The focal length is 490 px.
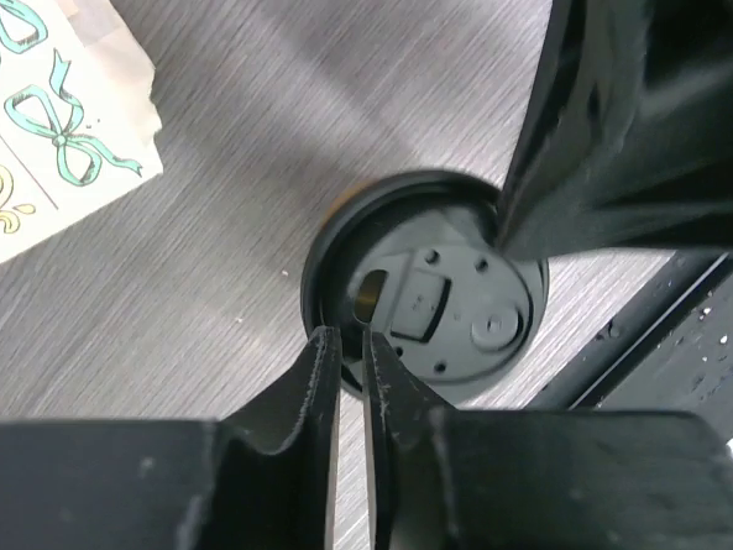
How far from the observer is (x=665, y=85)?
0.07 meters

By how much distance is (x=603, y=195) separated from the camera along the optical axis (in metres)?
0.11

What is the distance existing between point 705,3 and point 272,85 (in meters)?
0.19

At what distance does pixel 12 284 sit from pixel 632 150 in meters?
0.26

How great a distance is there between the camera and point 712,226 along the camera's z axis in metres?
0.11

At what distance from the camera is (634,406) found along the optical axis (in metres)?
0.32

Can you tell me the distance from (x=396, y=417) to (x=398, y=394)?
0.039 ft

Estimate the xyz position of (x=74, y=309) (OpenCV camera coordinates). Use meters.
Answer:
(-0.143, 0.017, 0.235)

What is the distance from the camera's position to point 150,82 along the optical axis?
0.20 metres

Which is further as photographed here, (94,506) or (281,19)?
(281,19)

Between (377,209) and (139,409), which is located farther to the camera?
(139,409)

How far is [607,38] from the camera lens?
0.07 meters

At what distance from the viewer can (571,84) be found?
0.337 feet

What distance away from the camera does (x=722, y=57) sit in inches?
2.59

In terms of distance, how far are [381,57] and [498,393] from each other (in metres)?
0.20

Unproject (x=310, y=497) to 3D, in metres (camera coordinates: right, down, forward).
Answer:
(-0.007, 0.027, 0.058)

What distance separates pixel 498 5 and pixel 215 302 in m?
0.20

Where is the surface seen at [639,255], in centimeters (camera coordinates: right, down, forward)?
(16.3, -1.2, 28.9)

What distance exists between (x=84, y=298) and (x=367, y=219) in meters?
0.16

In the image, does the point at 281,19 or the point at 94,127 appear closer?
the point at 94,127

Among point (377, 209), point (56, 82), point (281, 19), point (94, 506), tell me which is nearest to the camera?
point (94, 506)

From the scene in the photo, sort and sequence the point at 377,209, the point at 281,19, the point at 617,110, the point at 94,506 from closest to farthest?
the point at 94,506 → the point at 617,110 → the point at 377,209 → the point at 281,19

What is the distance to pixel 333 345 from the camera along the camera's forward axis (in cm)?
12.6
